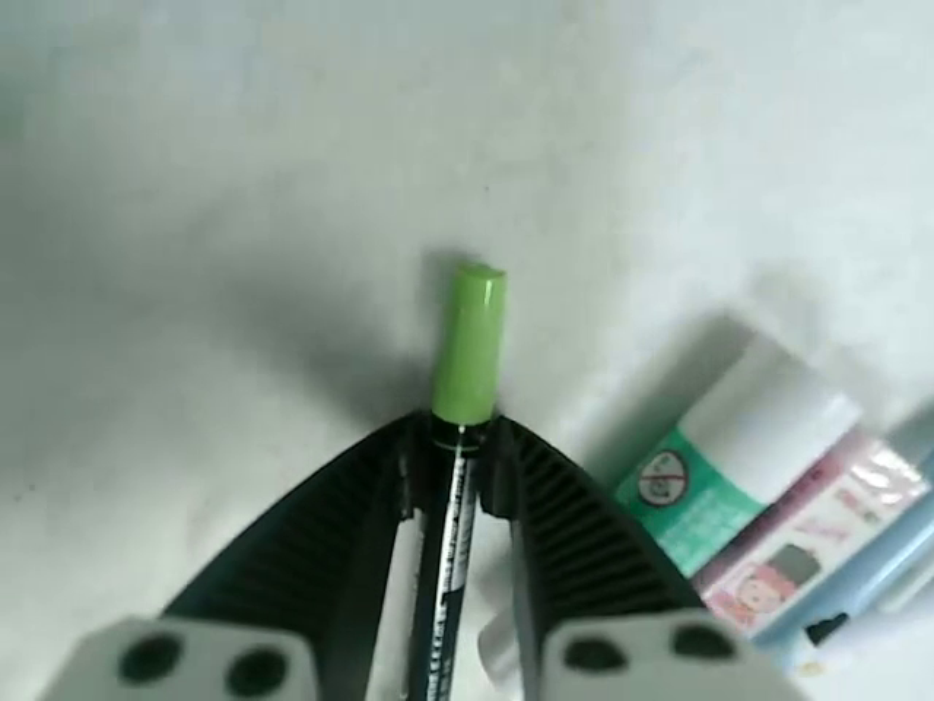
### What's the depth of the light green cap in this frame, in mm?
117

### What's the depth of the pink packet in this frame, in mm?
129

### What's the depth of the pale blue pen in this frame, in mm?
135

### Please, the length of the light green cap, in mm?
30

### The light green cap width, in mm?
11

